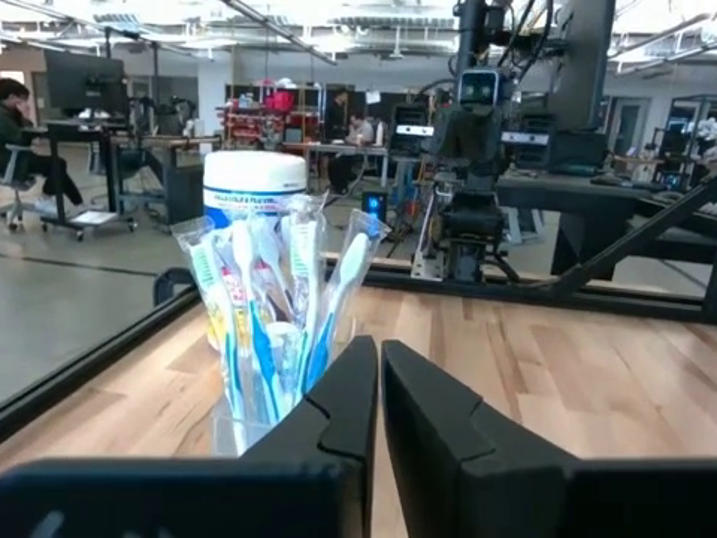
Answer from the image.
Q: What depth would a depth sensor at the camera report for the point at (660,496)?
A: ~0.037m.
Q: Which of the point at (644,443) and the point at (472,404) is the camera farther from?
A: The point at (644,443).
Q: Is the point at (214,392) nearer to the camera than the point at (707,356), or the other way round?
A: The point at (214,392).
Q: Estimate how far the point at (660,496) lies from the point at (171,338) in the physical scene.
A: ~0.559m.
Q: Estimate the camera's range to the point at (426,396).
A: ~0.077m.
